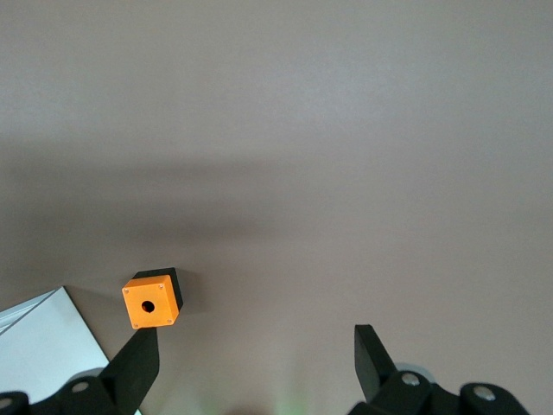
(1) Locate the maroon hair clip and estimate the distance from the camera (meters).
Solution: I don't see a maroon hair clip.
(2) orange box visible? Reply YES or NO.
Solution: YES
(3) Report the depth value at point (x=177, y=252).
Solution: As far as I can tell, point (x=177, y=252) is 0.596 m from the camera.
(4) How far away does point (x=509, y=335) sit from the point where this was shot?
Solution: Point (x=509, y=335) is at a depth of 0.640 m.
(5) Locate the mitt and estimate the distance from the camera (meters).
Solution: I don't see the mitt anywhere in the frame.
